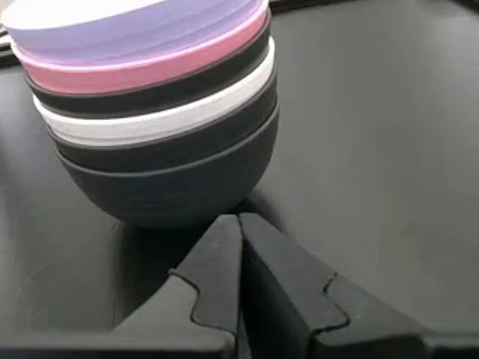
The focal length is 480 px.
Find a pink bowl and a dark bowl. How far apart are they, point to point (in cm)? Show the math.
Pink bowl: at (108, 78), depth ≈ 23.0 cm
Dark bowl: at (177, 196), depth ≈ 26.5 cm
Difference across the image ≈ 6.9 cm
Depth difference = 26.5 - 23.0 = 3.5 cm
Distance = sqrt(difference across the image^2 + depth difference^2) = sqrt(6.9^2 + 3.5^2) = 7.7 cm
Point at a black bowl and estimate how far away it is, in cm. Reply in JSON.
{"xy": [161, 97], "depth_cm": 23.7}
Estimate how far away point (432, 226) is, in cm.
29.1
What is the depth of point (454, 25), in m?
0.555
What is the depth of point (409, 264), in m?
0.269
